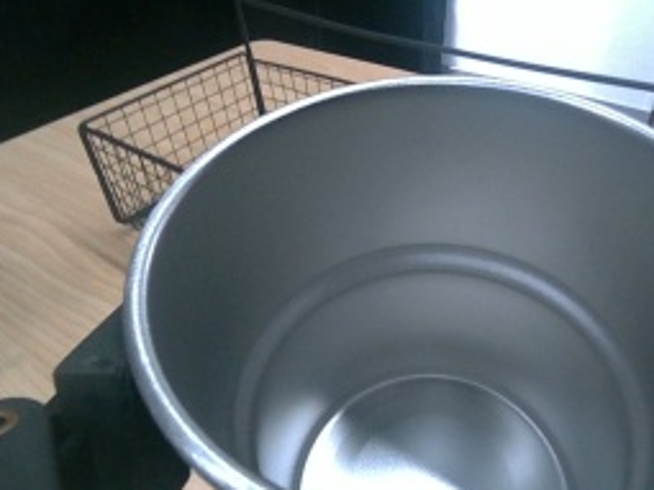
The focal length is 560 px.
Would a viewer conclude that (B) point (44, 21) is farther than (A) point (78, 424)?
Yes

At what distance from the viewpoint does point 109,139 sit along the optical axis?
336 millimetres

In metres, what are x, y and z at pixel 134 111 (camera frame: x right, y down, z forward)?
(-0.190, -0.133, 0.583)

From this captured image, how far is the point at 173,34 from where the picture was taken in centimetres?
138.4

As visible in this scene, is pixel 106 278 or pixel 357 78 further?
pixel 357 78

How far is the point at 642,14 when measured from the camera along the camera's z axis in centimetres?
159.0

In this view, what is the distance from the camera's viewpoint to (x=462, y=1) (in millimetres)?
1924

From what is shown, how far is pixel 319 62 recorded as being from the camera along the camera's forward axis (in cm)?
64.6

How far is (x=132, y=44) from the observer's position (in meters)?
1.32

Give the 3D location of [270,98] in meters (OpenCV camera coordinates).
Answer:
(-0.055, -0.146, 0.569)

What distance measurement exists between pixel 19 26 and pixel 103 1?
18.5cm

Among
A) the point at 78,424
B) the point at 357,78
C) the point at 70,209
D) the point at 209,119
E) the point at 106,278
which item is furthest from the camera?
the point at 357,78

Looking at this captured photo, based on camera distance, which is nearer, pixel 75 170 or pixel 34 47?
pixel 75 170

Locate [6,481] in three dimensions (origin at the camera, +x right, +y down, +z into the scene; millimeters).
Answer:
(-30, 22, 55)

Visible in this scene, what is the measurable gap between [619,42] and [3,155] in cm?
174.7

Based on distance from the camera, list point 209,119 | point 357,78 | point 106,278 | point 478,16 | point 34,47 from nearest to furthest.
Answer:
point 106,278 < point 209,119 < point 357,78 < point 34,47 < point 478,16

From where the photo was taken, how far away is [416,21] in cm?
146.2

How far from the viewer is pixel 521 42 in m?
1.87

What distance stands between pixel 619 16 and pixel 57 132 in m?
1.68

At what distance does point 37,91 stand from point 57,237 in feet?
3.06

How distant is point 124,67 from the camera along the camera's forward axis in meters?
1.32

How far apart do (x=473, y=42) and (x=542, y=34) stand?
0.26 meters
